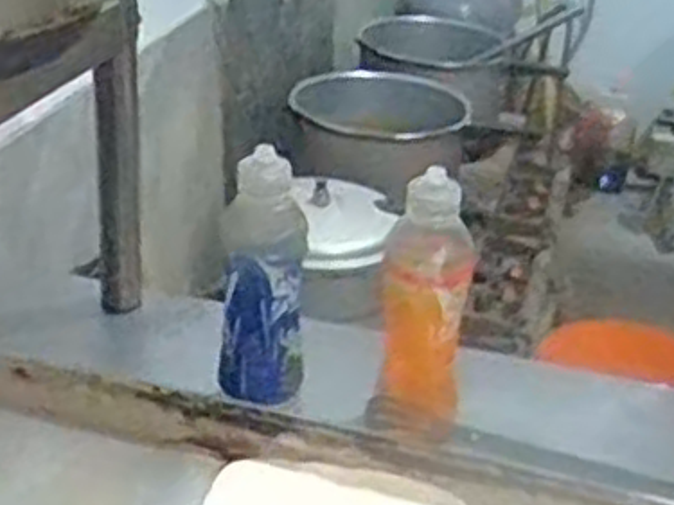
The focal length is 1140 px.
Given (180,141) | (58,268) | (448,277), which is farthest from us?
(180,141)

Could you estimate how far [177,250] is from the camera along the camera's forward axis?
184.3cm

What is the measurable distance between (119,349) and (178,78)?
829 mm

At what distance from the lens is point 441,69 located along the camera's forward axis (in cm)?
238.7

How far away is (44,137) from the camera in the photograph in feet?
4.788

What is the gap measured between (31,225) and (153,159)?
40.2cm

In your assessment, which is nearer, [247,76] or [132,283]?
[132,283]

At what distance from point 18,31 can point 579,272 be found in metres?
1.921

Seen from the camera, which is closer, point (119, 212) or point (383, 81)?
point (119, 212)

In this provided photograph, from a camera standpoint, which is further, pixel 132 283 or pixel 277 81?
pixel 277 81

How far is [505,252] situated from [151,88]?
0.981 m

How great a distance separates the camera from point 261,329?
90.7cm

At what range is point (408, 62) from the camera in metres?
2.445

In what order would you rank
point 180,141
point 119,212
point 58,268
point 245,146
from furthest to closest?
point 245,146
point 180,141
point 58,268
point 119,212

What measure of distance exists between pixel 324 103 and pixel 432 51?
12.35 inches

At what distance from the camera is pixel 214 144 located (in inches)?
79.81

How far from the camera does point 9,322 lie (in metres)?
1.368

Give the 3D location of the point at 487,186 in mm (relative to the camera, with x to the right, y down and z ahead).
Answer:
(325, -143, 2455)

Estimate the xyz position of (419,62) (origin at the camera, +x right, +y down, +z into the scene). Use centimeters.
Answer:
(17.6, -40.2, 243.4)

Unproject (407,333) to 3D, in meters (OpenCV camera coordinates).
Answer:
(0.054, 0.062, 0.876)

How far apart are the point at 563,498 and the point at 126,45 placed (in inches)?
23.03

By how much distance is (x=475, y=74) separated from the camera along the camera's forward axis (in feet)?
7.201

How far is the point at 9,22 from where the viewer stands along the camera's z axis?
73.5 cm
